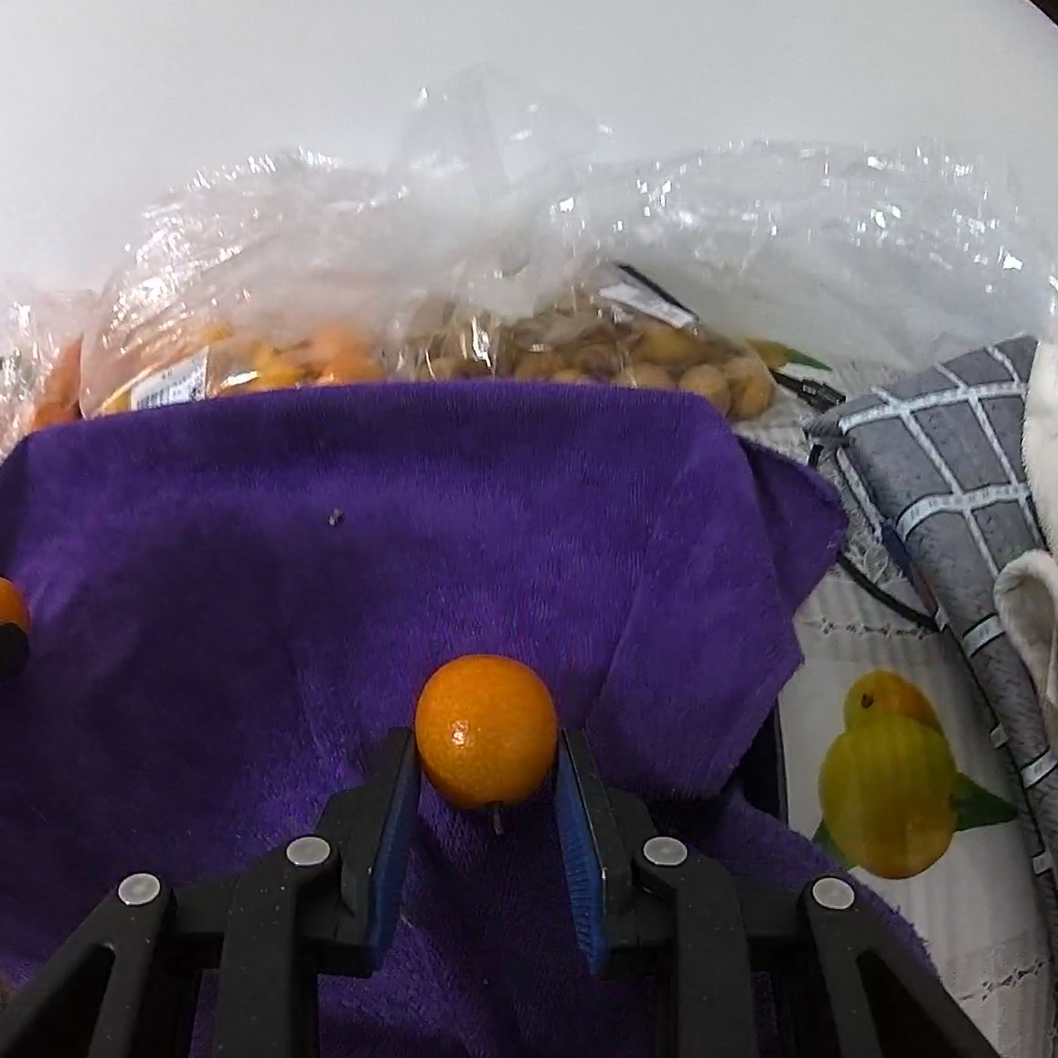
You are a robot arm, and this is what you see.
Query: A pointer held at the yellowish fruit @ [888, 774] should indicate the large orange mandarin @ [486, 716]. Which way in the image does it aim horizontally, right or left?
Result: Left
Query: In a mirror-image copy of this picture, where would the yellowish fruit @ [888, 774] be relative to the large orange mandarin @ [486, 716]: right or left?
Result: Left
